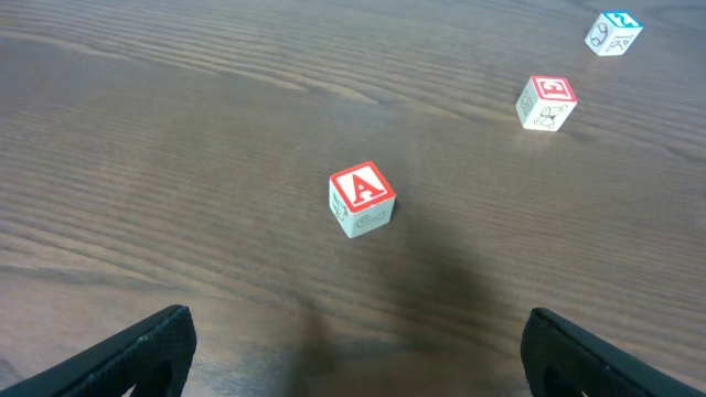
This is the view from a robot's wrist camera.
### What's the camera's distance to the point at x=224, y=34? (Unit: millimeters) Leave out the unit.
340

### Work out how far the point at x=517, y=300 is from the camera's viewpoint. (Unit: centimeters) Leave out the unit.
21

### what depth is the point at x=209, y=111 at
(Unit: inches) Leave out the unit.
11

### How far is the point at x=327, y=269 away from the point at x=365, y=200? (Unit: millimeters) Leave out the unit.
48

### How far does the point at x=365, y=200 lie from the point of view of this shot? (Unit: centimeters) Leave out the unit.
20

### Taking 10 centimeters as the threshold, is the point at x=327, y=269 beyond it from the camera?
Yes.

